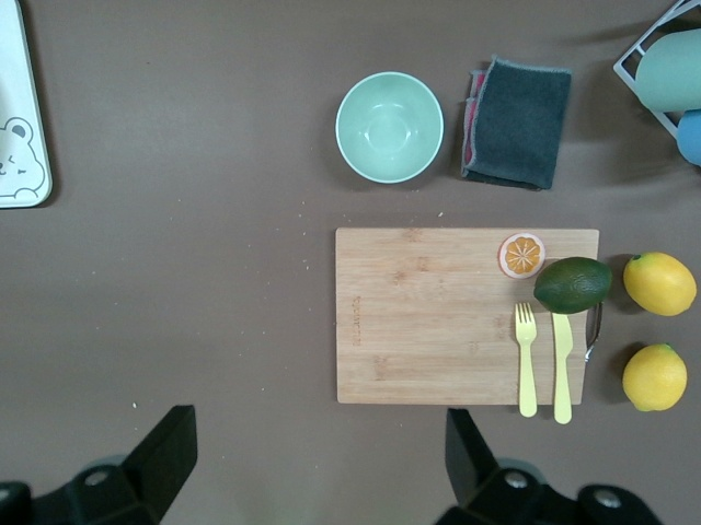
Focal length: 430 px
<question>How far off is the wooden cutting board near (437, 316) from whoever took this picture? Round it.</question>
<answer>Approx. 22 in</answer>
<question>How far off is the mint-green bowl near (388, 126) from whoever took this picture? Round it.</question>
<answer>Approx. 20 in</answer>
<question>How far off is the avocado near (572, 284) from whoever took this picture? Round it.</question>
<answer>Approx. 19 in</answer>
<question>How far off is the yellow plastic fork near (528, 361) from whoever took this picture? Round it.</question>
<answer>Approx. 22 in</answer>
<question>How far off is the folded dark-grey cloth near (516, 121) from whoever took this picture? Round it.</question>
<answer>Approx. 20 in</answer>
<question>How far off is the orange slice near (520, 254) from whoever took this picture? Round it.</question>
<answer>Approx. 21 in</answer>
